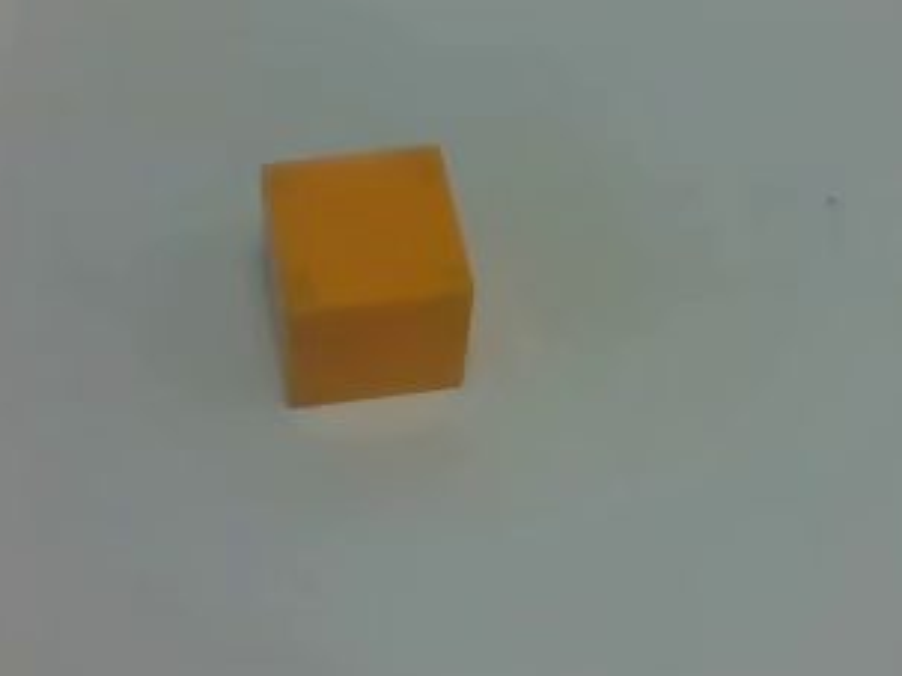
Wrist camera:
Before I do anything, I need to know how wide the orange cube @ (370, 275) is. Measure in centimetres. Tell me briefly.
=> To fit around the orange cube @ (370, 275), the fingers should spread 4.0 cm.
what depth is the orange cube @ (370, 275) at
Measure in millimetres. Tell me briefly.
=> Along the camera's viewing axis, the orange cube @ (370, 275) is 371 mm out.
